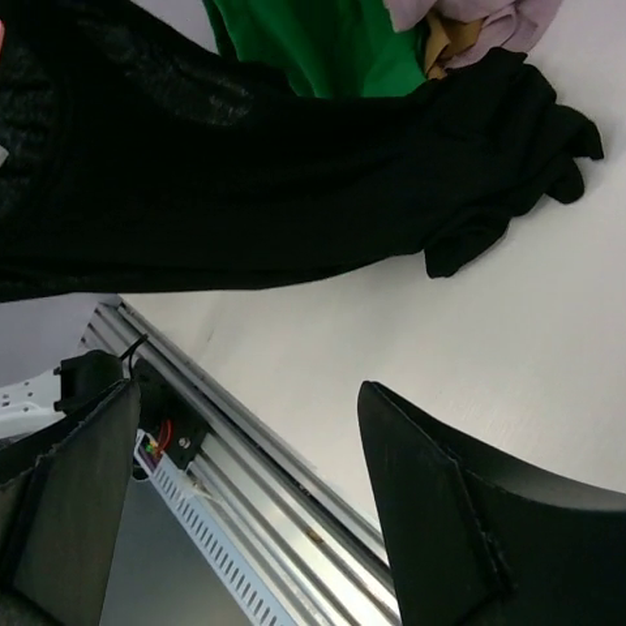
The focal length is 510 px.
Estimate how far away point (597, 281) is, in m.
0.379
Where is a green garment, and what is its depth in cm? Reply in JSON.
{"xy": [337, 48], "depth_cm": 52.3}
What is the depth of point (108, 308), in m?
0.904
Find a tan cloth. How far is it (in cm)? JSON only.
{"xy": [450, 38], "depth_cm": 48.8}
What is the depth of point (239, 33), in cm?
45.8
